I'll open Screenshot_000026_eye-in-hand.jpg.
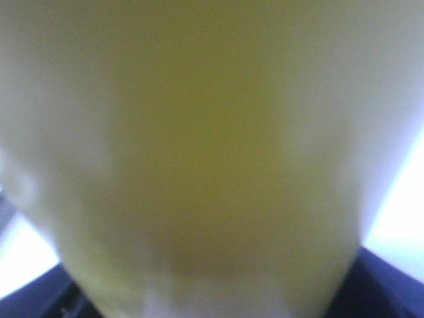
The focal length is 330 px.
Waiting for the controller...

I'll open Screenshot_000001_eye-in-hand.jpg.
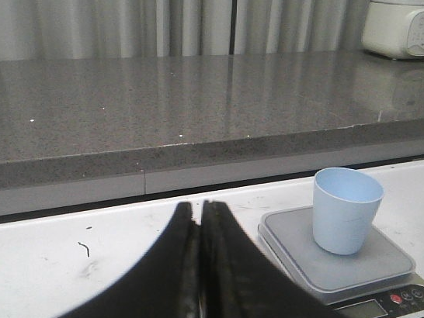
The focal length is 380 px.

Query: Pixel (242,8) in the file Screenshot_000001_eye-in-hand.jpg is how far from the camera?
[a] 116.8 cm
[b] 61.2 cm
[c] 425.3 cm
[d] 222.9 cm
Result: a
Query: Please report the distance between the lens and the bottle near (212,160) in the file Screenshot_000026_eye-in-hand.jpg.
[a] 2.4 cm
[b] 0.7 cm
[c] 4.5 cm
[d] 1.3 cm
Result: c
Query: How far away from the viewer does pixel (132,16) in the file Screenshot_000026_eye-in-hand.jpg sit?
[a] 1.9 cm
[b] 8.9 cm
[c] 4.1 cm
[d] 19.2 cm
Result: c
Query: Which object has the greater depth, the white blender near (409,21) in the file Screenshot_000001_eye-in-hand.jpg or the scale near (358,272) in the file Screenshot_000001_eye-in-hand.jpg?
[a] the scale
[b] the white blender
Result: b
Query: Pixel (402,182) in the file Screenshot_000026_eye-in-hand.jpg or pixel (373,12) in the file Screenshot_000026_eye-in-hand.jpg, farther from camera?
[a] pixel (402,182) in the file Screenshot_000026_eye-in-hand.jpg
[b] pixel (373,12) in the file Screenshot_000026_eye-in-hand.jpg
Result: a
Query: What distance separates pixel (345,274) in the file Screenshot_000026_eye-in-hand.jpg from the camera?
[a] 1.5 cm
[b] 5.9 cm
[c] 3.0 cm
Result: b
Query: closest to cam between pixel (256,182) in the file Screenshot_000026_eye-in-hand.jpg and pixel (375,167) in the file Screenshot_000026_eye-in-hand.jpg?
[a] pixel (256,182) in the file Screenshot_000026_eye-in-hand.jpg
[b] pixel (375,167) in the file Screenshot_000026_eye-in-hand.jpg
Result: a
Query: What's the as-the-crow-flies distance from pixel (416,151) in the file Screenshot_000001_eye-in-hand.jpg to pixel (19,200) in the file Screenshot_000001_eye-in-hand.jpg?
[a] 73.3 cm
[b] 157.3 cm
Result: a
